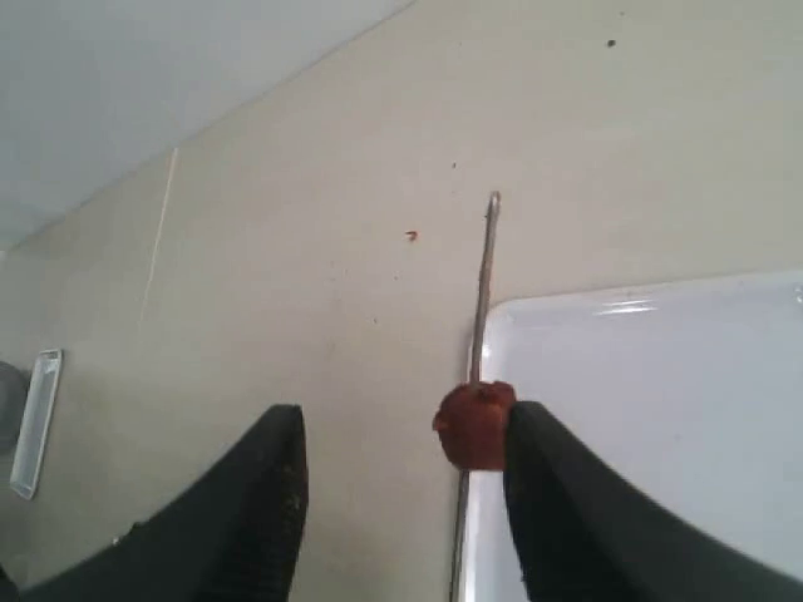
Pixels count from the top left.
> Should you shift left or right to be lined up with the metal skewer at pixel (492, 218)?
Right for the metal skewer at pixel (492, 218).
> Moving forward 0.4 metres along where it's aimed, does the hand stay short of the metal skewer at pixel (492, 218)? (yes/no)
no
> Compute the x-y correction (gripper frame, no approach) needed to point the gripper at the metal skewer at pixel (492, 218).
Move the gripper 0.060 metres right and 0.028 metres down.
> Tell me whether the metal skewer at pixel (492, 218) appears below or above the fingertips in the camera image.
In the camera image, the metal skewer at pixel (492, 218) is above the fingertips.
